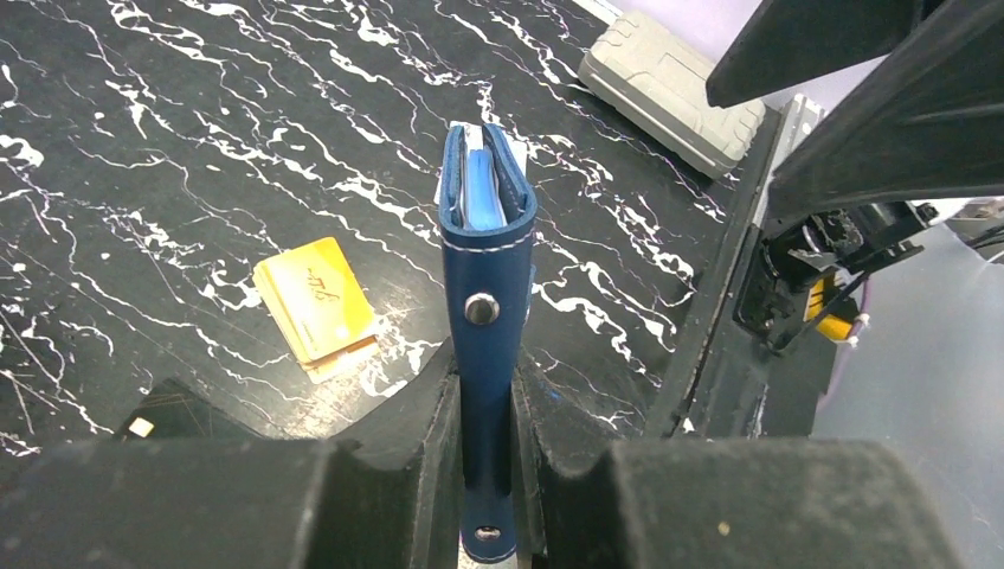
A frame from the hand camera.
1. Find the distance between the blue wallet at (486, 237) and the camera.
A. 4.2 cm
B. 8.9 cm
B. 8.9 cm
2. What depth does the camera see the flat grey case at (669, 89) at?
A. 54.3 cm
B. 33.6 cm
A. 54.3 cm
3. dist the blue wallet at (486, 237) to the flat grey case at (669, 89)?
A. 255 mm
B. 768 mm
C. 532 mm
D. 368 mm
C. 532 mm
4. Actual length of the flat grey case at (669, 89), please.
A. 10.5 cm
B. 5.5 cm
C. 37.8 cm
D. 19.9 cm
D. 19.9 cm
